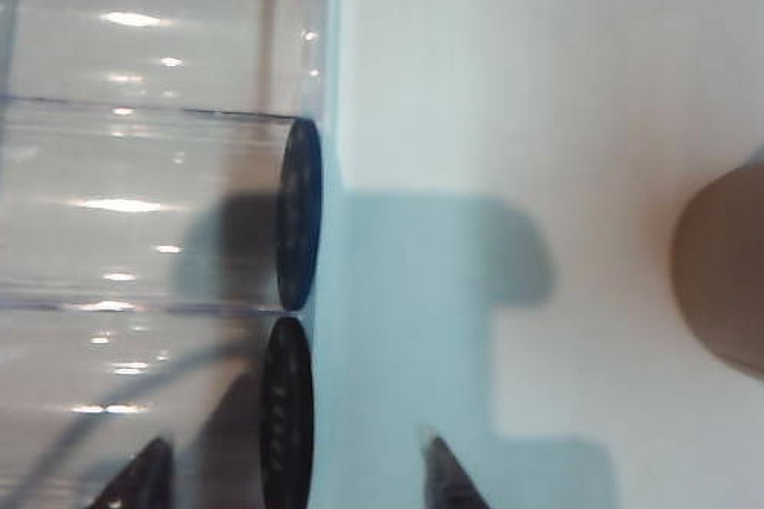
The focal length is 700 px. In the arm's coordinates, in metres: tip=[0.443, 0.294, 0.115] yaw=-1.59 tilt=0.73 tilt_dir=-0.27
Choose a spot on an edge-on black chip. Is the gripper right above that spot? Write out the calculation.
Edge-on black chip: pixel (285, 414)
Spot straight below the gripper: (281, 399)
Gap right in the image ≈ 0.001 m
Gap up in the image ≈ -0.004 m
Image right, in the arm's axes = (cos(yaw), sin(yaw)) = (cos(-1.59), sin(-1.59)) = (-0.019, -1.000)
Image up, in the arm's axes = (-sin(yaw), cos(yaw)) = (1.000, -0.019)
Move = gap right × image right + gap up × image up = 0.001 × (-0.019, -1.000) + (-0.004) × (1.000, -0.019) = (-0.004, -0.001) m
Target = tip + move = (0.443, 0.294) + (-0.004, -0.001) = (0.439, 0.293) m
Length of the move = √((-0.004)² + (-0.001)²) = 0.004 m
Lined up (within 0.02 m)? 0.004 < 0.02, so yes
